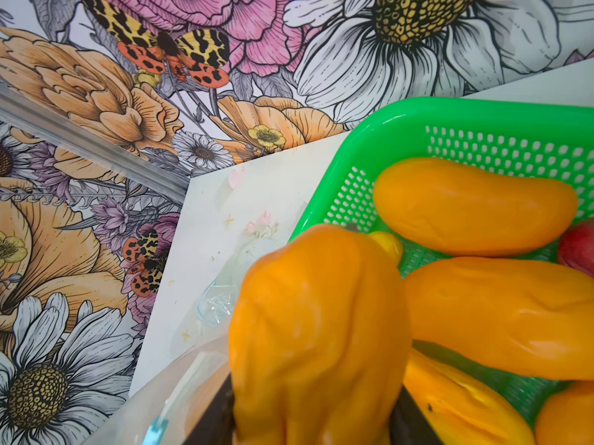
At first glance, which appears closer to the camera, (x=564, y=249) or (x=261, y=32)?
(x=564, y=249)

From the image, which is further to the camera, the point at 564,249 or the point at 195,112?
the point at 195,112

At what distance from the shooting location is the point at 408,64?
0.954 ft

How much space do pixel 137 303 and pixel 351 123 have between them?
0.58m

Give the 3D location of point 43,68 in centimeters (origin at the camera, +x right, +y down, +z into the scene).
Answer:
(-37.5, -21.3, 40.1)

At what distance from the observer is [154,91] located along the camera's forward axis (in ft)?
1.33

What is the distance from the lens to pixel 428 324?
0.20 m

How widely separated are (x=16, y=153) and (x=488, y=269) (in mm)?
719

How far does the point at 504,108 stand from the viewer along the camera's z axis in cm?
17.7

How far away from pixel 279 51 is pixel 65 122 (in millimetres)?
462

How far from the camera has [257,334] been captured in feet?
0.23

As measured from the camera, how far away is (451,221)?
210 millimetres

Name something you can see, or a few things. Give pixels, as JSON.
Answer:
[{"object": "mango", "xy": [318, 328]}]

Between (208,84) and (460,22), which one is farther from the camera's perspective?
(208,84)

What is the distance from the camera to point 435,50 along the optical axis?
0.889 ft

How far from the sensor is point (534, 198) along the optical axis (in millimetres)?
178

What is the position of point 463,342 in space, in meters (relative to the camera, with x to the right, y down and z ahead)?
(0.125, 0.084, 0.178)

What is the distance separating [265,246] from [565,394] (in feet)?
1.17
